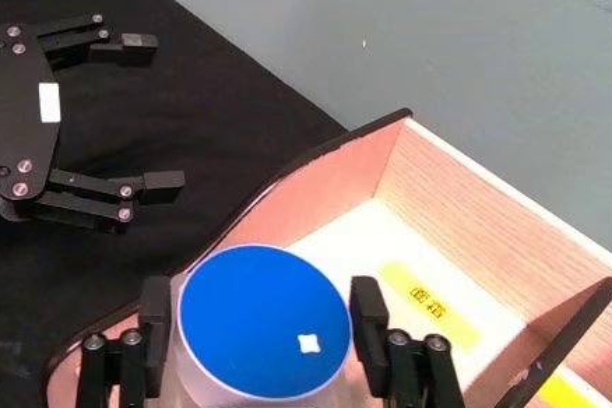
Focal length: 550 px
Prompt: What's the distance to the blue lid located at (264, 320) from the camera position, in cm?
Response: Somewhere near 14.4 centimeters.

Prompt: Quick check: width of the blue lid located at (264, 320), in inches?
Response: I'd put it at 1.7 inches.

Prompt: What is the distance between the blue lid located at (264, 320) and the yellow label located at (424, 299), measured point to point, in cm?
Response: 13.3 centimeters or so.

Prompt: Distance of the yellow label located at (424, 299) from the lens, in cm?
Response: Roughly 24.8 centimeters.

